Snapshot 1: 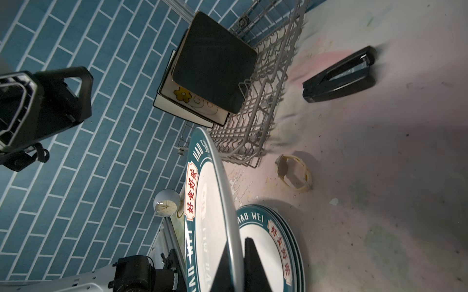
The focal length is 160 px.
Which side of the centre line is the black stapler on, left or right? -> Right
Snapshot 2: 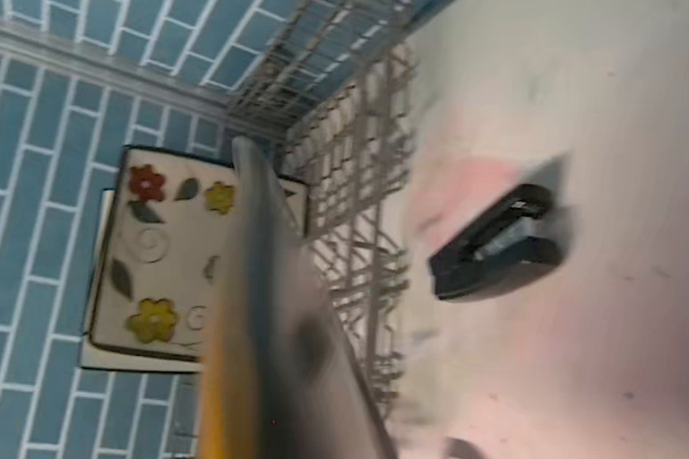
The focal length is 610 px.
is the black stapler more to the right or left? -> Right
